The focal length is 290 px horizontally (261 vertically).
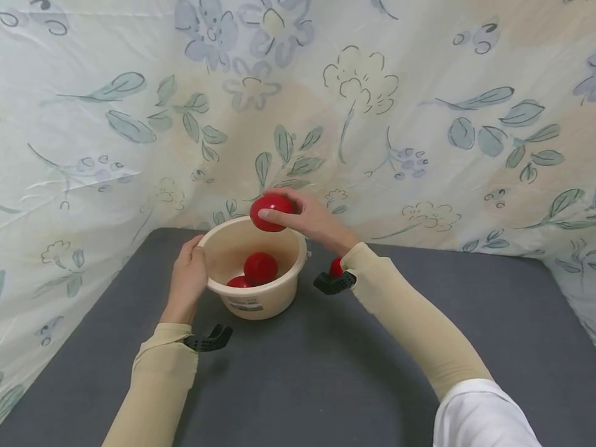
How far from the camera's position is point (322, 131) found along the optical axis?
0.506m

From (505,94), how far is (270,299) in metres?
0.533

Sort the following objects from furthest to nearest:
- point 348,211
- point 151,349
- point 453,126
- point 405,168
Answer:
point 348,211, point 405,168, point 453,126, point 151,349

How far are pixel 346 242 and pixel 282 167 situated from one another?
0.244 meters

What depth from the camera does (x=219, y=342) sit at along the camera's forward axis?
0.438 meters

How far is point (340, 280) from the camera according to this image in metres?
0.411

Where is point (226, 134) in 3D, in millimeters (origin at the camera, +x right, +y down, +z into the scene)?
(-121, -169, 518)

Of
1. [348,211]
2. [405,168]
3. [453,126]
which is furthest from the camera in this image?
[348,211]

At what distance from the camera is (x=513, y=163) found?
501mm

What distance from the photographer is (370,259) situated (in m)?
0.405

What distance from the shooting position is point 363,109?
45.5 centimetres

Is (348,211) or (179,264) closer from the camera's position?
(179,264)

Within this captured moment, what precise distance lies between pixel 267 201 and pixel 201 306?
34.5 cm

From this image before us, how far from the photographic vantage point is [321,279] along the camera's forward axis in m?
0.422

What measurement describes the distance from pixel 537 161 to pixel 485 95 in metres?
0.185

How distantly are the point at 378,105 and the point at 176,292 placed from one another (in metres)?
0.440

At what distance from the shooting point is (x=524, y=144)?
468 millimetres

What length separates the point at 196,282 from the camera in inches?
18.12

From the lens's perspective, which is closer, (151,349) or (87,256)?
(151,349)

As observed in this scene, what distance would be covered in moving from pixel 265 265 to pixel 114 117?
362mm

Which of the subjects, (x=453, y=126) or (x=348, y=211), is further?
(x=348, y=211)

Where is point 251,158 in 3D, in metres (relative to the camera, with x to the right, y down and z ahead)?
(-0.089, -0.139, 0.575)

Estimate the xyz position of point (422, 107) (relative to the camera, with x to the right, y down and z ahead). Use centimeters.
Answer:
(20.4, -21.2, 45.8)
